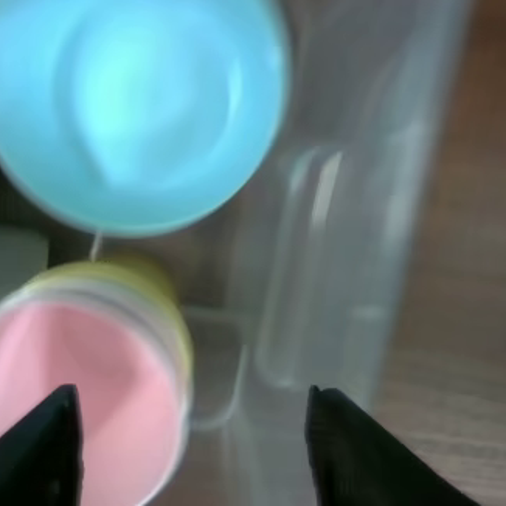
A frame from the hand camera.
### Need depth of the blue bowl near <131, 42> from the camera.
roughly 23 centimetres

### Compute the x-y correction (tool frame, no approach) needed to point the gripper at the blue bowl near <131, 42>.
left: 4 centimetres, up: 5 centimetres

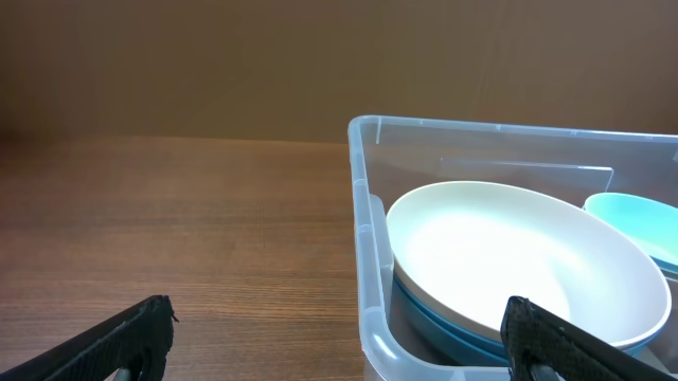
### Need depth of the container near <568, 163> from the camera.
roughly 37 centimetres

